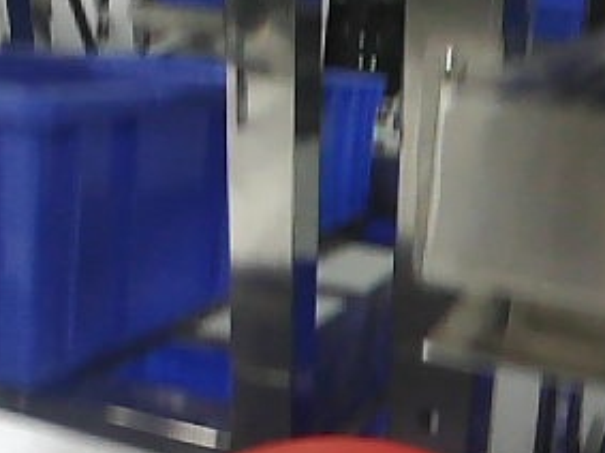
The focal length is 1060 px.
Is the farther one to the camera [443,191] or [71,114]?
[71,114]

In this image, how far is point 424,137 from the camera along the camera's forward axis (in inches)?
20.57

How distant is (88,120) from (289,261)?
150 mm

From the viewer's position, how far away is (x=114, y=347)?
2.264ft

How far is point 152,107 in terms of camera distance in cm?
66.2

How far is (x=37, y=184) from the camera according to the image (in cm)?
59.3

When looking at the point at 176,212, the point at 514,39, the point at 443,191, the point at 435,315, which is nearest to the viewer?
the point at 443,191

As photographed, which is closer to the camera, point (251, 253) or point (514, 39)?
point (514, 39)

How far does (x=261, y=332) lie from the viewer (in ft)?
1.864

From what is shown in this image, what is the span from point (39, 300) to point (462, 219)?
0.999 ft

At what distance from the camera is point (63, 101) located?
58.3cm

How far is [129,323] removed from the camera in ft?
2.296

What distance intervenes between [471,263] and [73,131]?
28.9 centimetres

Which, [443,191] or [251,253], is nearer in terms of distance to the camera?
[443,191]

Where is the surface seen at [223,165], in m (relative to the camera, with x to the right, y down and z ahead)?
(-0.058, -0.044, 0.770)

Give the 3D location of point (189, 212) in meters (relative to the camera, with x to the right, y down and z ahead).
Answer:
(-0.079, -0.010, 0.739)

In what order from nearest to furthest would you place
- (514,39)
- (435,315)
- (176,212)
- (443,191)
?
1. (443,191)
2. (514,39)
3. (435,315)
4. (176,212)

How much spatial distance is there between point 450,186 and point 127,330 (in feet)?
1.183

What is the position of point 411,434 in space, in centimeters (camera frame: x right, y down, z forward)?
(6.0, 11.6, 58.3)

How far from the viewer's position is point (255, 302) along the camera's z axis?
56.3 cm

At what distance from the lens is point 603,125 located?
14.34 inches

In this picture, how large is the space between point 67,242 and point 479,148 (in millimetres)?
312

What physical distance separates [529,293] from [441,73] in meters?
0.156
